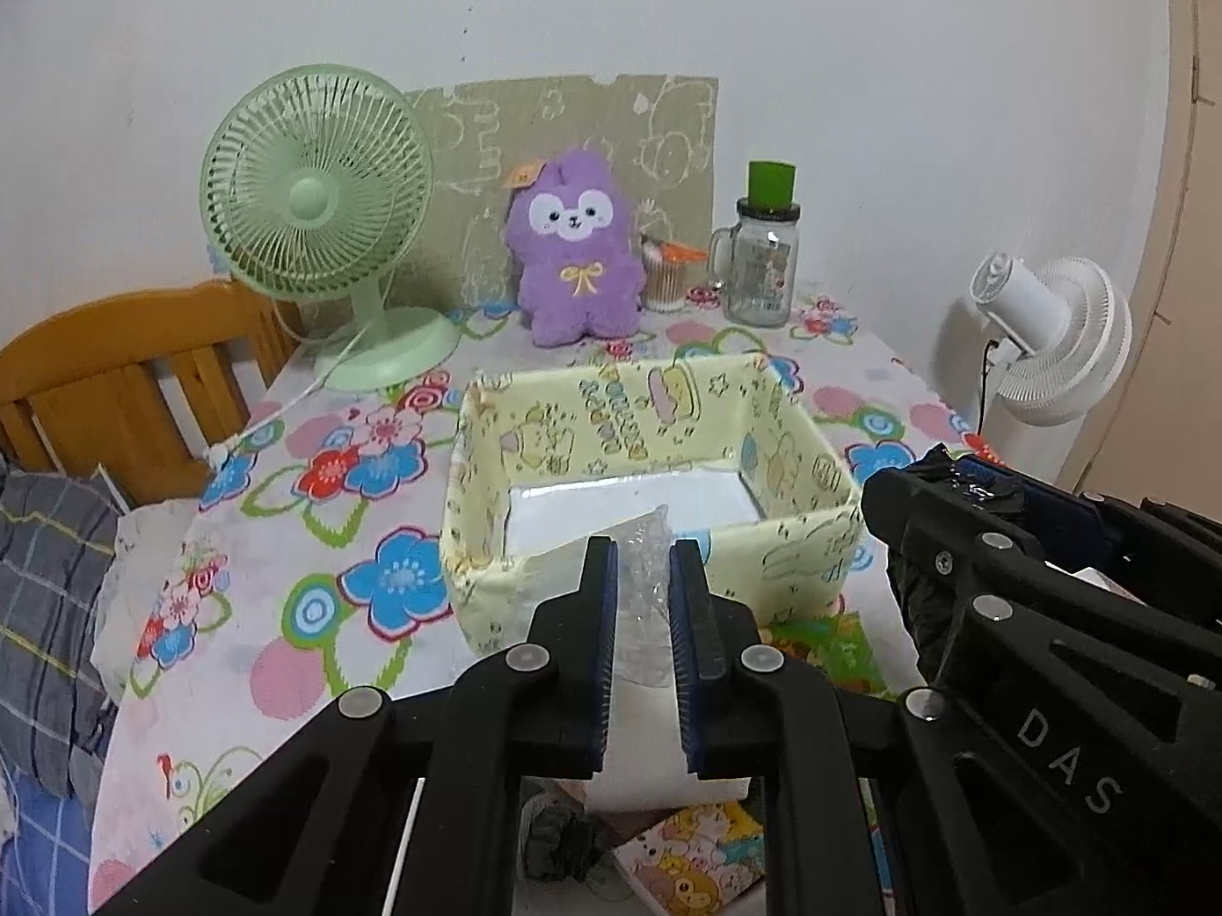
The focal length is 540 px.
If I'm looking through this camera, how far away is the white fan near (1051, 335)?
62.9cm
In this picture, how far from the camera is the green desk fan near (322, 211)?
36.2cm
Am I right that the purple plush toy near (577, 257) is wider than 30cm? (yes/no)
no
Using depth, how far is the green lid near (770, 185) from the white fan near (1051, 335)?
50.5cm
